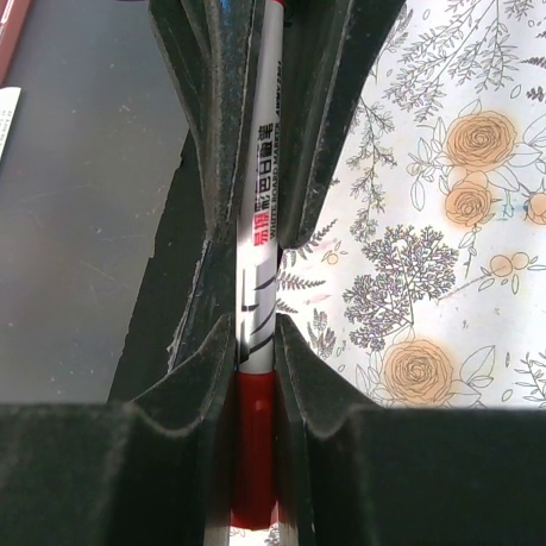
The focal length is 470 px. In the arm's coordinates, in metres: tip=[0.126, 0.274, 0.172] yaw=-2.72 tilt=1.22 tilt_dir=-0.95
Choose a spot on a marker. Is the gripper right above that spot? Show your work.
Marker: at (255, 499)
Spot straight below the gripper: (380, 365)
Offset right in the picture ≈ 0.011 m (measured in the arm's xy plane; from this camera angle, the point appears left of the landing spot)
Offset up in the picture ≈ -0.047 m
Picture right, in the arm's axes = (cos(yaw), sin(yaw)) = (cos(-2.72), sin(-2.72)) = (-0.912, -0.409)
Picture up, in the arm's axes = (-sin(yaw), cos(yaw)) = (0.409, -0.912)
Move = offset right × picture right + offset up × picture up = 0.011 × (-0.912, -0.409) + (-0.047) × (0.409, -0.912) = (-0.029, 0.038) m
New position = tip + move = (0.126, 0.274) + (-0.029, 0.038) = (0.097, 0.312) m
Length of the move = √((-0.029)² + 0.038²) = 0.048 m
Lined up (within 0.02 m)? 0.048 ≥ 0.02, so no
